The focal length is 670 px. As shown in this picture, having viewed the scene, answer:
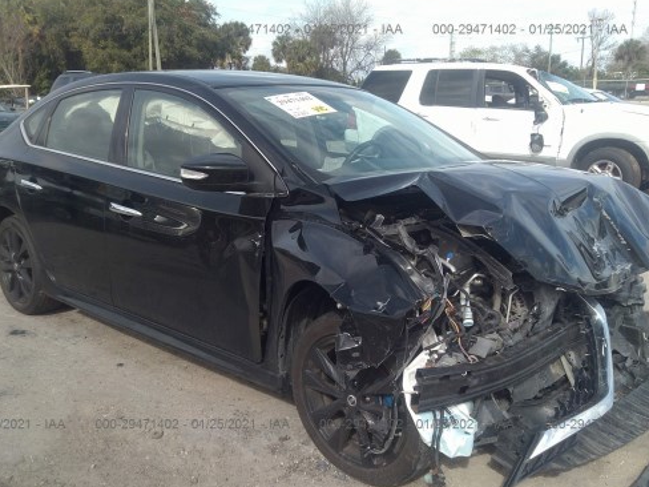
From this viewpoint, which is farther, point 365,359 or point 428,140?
point 428,140

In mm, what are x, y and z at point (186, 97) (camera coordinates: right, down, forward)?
(-762, -804, 3687)

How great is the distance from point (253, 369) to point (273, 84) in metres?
1.71

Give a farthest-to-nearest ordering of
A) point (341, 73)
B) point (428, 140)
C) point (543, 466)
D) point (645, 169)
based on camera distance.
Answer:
point (341, 73) → point (645, 169) → point (428, 140) → point (543, 466)

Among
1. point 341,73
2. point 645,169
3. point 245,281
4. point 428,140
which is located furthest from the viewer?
point 341,73

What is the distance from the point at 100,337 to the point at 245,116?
217 cm

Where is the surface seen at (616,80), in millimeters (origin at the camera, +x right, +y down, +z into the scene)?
(20266, -11302, 47006)

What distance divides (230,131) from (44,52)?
41.0 metres

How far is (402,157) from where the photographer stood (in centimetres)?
376

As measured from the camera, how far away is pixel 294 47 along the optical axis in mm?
36886

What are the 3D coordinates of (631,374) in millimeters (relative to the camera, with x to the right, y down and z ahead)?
(1546, 662, 3374)

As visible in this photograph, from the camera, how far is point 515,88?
971cm

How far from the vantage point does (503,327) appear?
2.95 m

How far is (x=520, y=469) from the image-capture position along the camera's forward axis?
2.66 m

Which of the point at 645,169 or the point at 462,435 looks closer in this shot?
the point at 462,435

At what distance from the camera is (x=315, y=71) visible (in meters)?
34.7

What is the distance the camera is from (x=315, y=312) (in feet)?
10.4

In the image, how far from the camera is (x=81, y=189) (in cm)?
405

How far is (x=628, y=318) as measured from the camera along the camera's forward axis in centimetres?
344

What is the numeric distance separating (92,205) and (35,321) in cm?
151

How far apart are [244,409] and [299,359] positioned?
75cm

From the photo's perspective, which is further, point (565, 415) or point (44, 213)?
point (44, 213)

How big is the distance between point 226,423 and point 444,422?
1.34 metres
